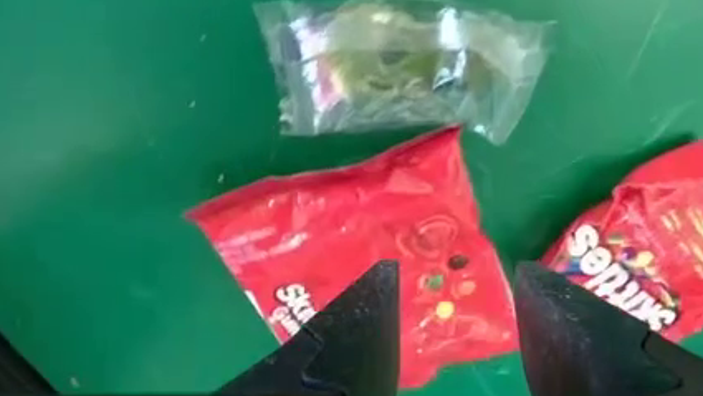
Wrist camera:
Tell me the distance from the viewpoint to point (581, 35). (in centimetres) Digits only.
14.5

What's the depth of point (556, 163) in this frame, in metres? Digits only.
0.160

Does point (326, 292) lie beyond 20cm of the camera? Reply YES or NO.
NO

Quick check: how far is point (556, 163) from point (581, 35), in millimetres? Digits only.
39

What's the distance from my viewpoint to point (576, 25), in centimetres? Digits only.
14.3

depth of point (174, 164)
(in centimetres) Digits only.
15.6

